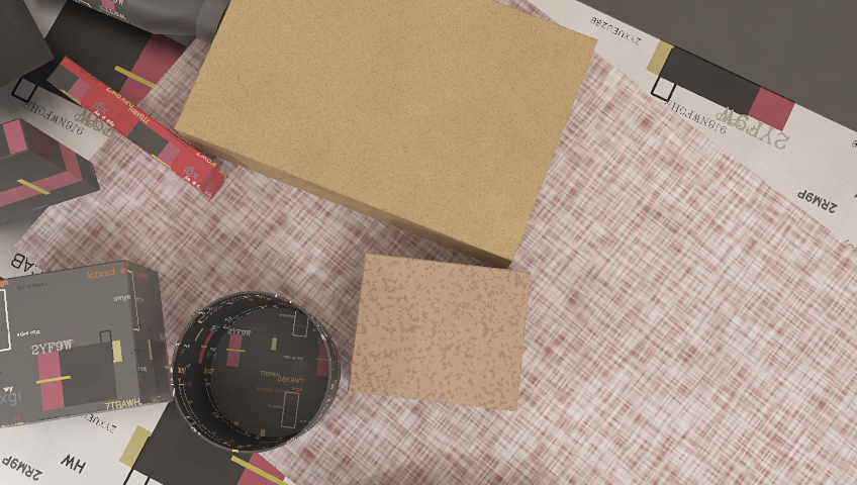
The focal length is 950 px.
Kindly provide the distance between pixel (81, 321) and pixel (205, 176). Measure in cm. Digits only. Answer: 10.6
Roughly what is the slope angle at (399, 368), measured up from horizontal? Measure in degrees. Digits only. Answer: 0
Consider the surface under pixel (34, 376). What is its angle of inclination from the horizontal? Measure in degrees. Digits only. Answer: 0
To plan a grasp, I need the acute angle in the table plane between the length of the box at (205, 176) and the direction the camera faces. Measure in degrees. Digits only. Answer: 53
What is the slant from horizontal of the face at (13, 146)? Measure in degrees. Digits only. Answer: 0
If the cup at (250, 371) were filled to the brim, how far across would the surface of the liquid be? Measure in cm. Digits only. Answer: 8.0
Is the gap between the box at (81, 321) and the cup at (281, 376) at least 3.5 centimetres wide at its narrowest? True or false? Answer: false
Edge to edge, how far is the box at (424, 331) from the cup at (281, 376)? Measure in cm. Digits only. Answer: 0.7
